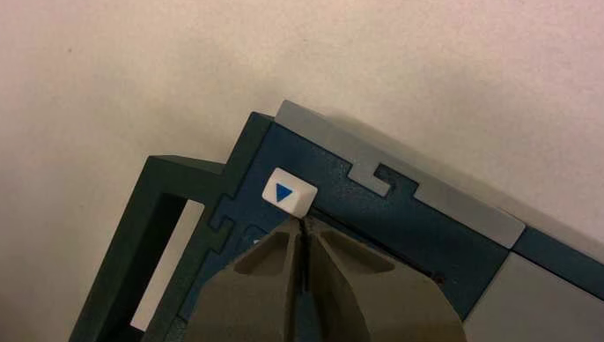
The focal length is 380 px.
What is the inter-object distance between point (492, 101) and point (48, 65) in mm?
323

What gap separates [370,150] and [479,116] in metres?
0.103

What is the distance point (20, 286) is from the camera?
1.022 ft

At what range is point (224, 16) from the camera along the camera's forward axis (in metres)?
0.247

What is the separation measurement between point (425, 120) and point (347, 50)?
6.3 cm

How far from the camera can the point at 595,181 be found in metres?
0.202

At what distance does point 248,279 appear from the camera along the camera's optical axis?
85 millimetres

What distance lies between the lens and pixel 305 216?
0.480 ft

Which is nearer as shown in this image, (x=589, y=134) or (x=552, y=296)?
(x=552, y=296)

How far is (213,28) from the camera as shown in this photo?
0.820ft

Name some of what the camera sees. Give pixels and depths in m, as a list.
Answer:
- top slider [290,192]: 0.144 m

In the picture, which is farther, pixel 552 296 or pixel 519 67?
pixel 519 67

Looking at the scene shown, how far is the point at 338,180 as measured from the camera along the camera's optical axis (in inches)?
5.80

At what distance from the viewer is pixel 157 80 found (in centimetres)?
26.4

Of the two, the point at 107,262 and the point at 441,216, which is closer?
the point at 441,216

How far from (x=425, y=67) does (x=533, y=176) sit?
83mm

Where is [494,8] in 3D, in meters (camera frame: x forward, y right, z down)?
(0.208, 0.105, -0.089)

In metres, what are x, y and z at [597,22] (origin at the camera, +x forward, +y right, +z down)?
(0.197, 0.151, -0.076)
